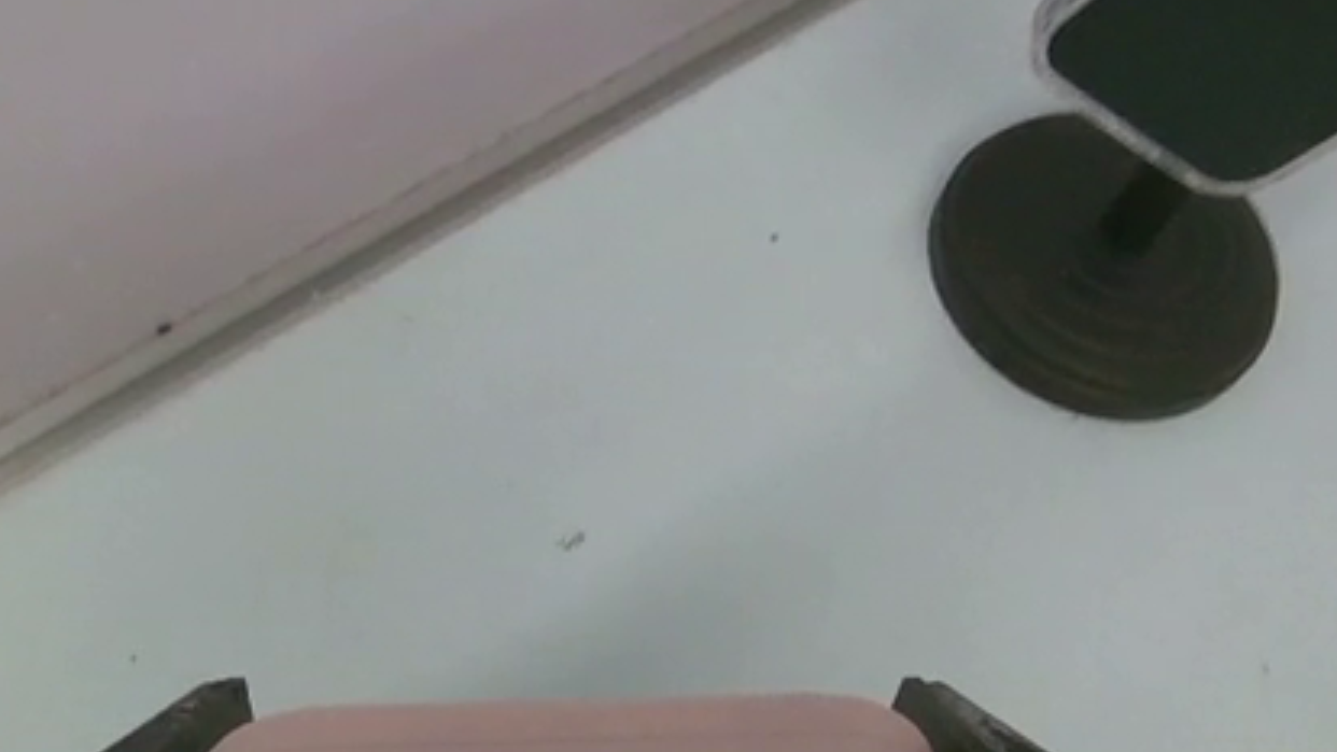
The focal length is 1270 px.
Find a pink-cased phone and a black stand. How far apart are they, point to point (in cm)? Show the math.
Pink-cased phone: at (783, 743), depth ~ 11.5 cm
Black stand: at (1112, 288), depth ~ 39.4 cm
Gap in the image plane ~ 17.3 cm
Depth gap = 39.4 - 11.5 = 27.9 cm
Distance = sqrt(gap in the image plane**2 + depth gap**2) = sqrt(17.3**2 + 27.9**2) = 32.8 cm
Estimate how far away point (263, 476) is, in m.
0.361
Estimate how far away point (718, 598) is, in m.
0.357
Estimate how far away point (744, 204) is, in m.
0.416
